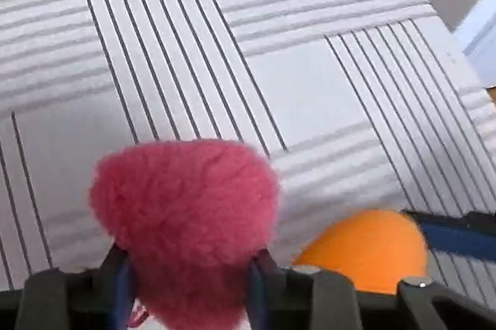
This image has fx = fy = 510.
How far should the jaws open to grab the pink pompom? 51 millimetres.
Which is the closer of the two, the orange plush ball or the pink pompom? The pink pompom.
